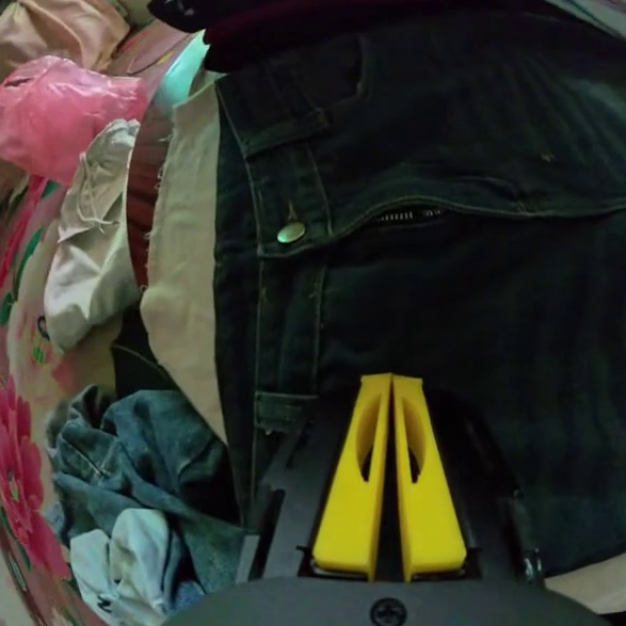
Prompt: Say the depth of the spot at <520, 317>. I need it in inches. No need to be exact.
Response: Roughly 6 inches.

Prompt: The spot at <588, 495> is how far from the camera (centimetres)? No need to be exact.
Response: Roughly 12 centimetres.

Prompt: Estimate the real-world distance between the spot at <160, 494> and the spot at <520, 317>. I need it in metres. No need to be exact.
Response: Roughly 0.35 metres.

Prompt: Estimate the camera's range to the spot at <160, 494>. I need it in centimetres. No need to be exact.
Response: Roughly 25 centimetres.

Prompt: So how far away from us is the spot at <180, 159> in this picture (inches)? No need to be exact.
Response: Roughly 13 inches.

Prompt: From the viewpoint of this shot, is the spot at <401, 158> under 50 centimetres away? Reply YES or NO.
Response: YES.

